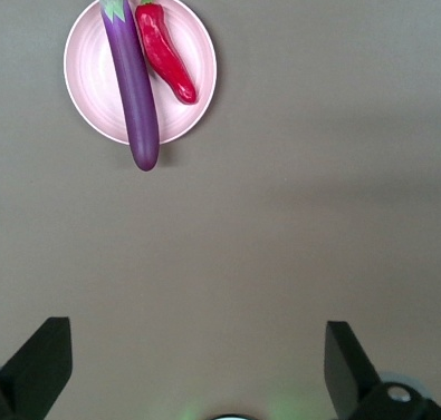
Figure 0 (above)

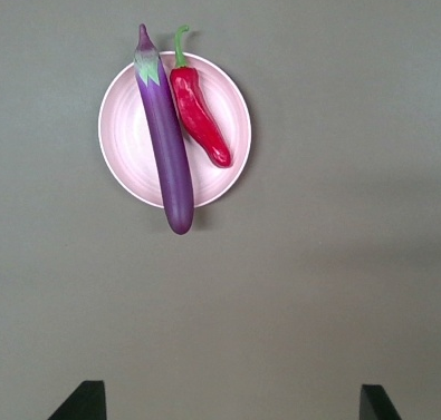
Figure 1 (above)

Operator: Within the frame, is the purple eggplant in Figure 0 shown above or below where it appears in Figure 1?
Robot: Above.
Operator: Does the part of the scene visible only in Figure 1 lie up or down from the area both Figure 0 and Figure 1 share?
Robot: Up.
